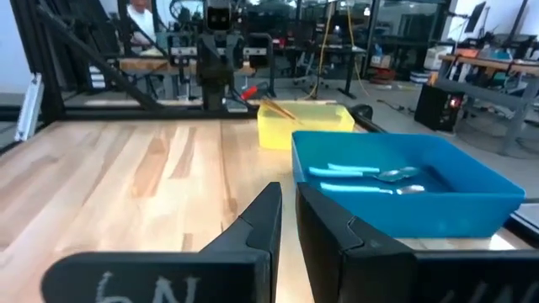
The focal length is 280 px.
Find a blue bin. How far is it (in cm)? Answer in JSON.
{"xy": [463, 209], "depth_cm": 30.3}
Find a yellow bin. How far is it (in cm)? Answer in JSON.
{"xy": [326, 113], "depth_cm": 62.2}
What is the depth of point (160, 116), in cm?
66.5
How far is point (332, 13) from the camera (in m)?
4.161
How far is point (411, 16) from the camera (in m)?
4.947
